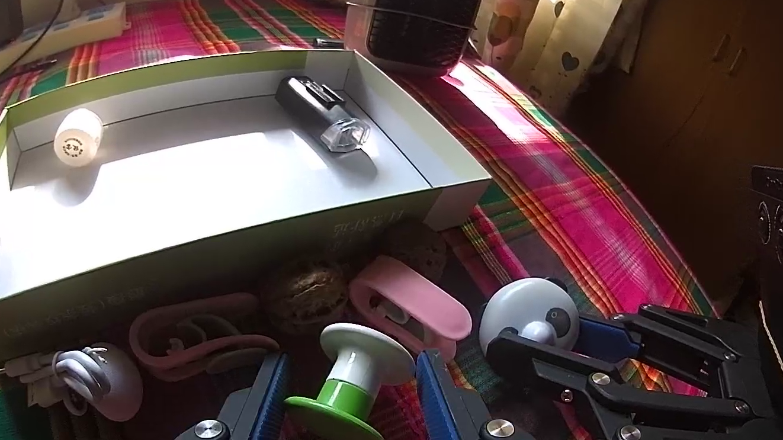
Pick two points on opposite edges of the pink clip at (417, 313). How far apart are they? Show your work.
Real size ≈ 4.4 cm
Endpoints: (358, 275), (457, 340)
Apparent size = √((457 - 358)² + (340 - 275)²) = 118 px
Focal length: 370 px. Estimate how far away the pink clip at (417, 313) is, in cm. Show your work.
Distance from the camera = focal length · real size / apparent size = 370 · 4.4 / 118 = 13.8 cm
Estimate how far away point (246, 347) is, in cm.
11.6
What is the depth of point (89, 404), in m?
0.098
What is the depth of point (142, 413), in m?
0.104
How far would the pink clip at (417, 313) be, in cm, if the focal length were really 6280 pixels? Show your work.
Distance from the camera = focal length · real size / apparent size = 6280 · 4.4 / 118 = 234.2 cm
